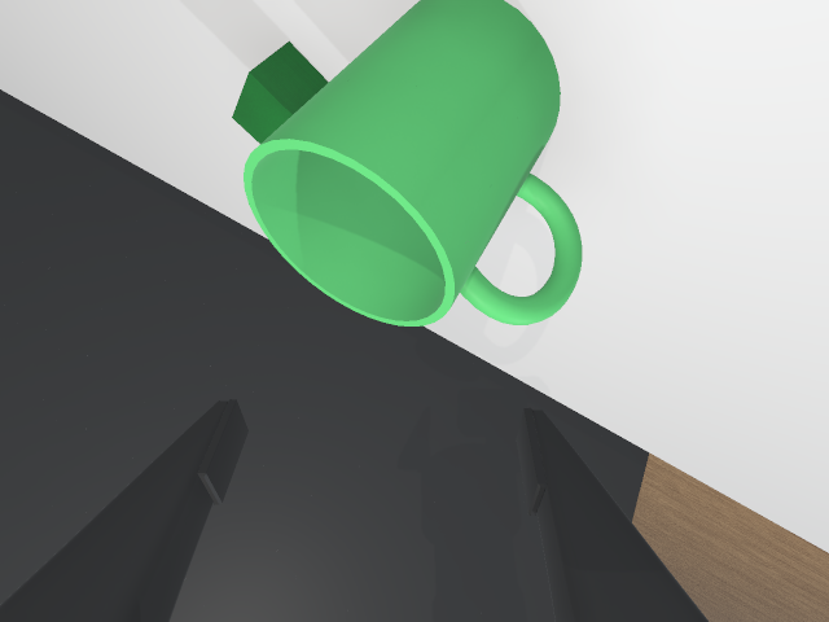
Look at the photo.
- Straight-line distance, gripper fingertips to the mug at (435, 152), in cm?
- 7.0 cm away.
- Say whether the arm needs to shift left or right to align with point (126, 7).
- My answer: left.
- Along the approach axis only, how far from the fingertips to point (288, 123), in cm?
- Point (288, 123) is 6.1 cm ahead.
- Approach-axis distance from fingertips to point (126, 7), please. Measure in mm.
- 221 mm from the fingertips.
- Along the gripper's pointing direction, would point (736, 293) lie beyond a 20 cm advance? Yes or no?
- no
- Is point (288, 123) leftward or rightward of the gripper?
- Left!
